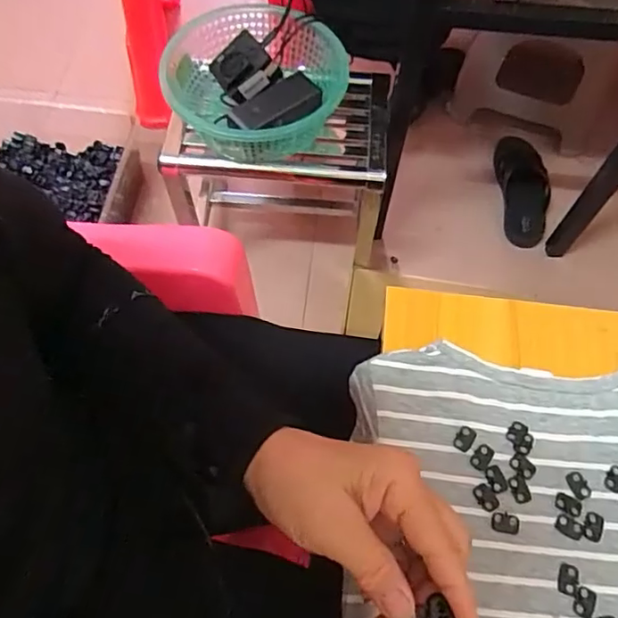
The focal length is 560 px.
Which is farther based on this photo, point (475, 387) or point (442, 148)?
point (442, 148)

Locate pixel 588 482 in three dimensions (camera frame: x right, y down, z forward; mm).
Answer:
(199, 123, 403)

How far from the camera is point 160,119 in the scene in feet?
3.892

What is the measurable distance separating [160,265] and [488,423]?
11.43 inches

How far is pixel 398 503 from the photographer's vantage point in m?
0.287

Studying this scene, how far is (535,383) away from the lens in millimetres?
431

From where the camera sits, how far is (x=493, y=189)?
113.2 centimetres

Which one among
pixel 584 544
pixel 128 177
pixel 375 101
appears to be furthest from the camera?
pixel 128 177

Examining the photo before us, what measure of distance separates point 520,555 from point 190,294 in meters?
0.327

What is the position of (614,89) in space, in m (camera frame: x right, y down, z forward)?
(0.573, -0.411, 1.020)

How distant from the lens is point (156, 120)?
119.0 centimetres

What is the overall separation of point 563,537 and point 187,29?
0.718 m

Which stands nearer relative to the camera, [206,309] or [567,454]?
[567,454]

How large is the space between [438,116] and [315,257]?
43.1cm

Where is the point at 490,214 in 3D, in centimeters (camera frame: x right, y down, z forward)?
(36.4, -19.1, 111.6)

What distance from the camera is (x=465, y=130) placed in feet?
3.889

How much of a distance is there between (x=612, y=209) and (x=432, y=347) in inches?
35.13

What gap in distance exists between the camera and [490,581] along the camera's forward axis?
376 millimetres

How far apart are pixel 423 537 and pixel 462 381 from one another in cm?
16.8

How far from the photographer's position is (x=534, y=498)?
39.8cm

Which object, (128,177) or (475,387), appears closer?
(475,387)

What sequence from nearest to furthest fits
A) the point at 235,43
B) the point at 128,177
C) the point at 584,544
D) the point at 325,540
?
the point at 325,540 < the point at 584,544 < the point at 235,43 < the point at 128,177

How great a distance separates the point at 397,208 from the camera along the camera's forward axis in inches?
44.01
